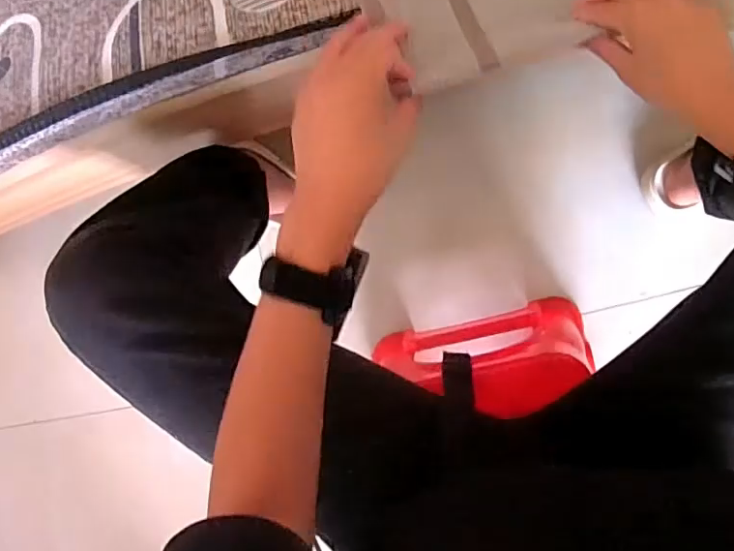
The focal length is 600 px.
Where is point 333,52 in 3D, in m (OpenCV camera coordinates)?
(-0.025, -0.150, 0.382)

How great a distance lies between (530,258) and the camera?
0.820m

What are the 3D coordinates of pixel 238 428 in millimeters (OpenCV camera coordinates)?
(-80, 93, 352)

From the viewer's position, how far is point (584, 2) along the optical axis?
35.0 centimetres

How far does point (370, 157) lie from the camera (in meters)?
0.357

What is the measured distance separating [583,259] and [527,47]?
47.8cm

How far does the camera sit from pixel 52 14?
50.5cm

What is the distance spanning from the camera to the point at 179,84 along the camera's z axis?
1.586ft

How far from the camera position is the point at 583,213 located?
0.804 metres

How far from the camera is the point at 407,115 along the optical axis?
1.267 ft

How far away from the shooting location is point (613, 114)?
771mm

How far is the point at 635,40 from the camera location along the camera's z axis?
32.0cm

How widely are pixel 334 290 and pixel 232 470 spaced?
12.7cm

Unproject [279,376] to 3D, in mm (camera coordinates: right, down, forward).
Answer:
(-52, 59, 346)
